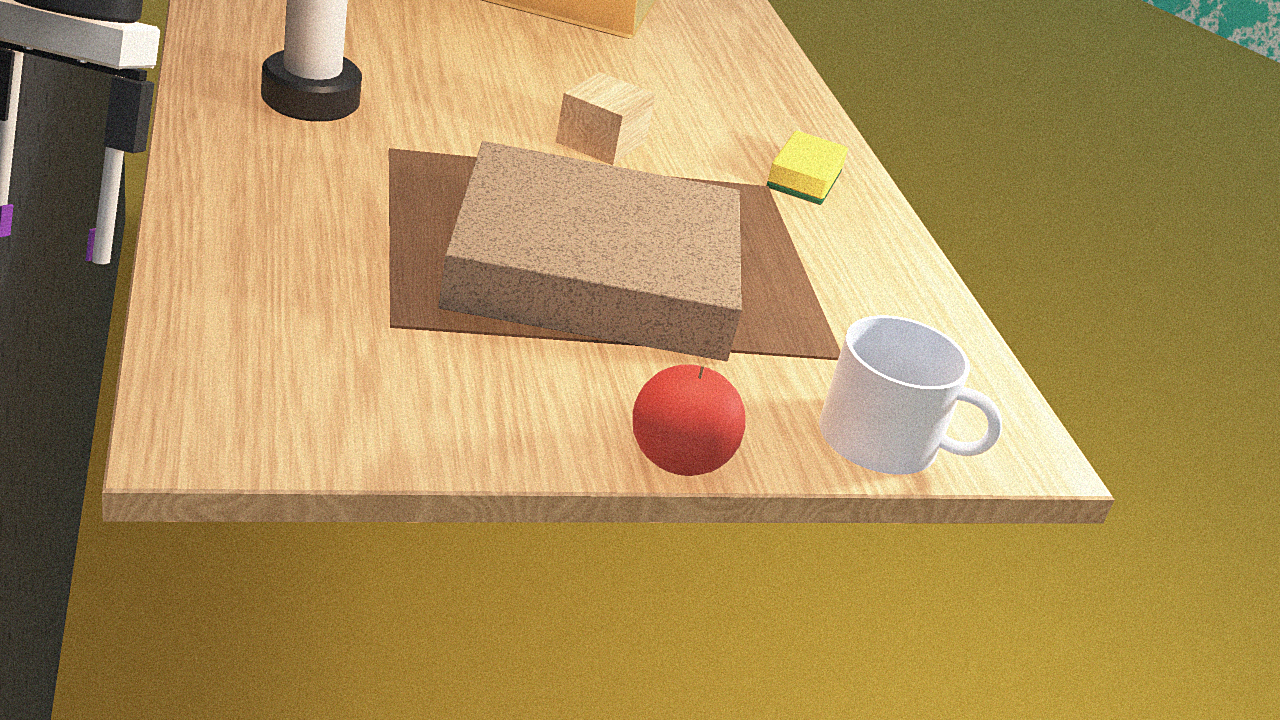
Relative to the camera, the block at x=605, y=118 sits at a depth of 1.35 meters.
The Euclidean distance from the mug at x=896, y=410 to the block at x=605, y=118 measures 0.47 meters.
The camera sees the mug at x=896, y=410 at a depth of 1.02 meters.
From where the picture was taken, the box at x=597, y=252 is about 1.13 meters away.
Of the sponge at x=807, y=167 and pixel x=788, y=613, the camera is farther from pixel x=788, y=613.
